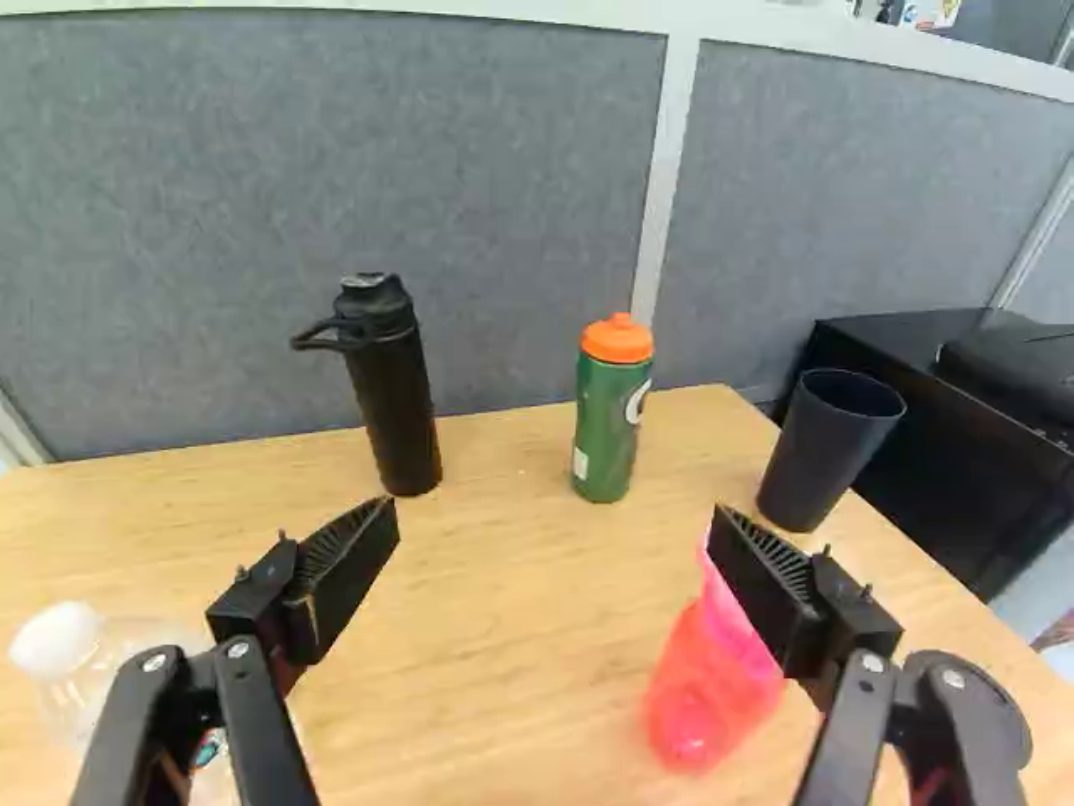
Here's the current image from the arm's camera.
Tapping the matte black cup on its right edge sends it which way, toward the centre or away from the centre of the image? Toward the centre.
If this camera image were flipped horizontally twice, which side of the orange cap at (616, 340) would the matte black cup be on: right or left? Right.
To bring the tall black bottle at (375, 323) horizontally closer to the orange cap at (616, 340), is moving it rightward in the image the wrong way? No.
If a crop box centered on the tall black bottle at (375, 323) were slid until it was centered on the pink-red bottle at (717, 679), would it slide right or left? Right.
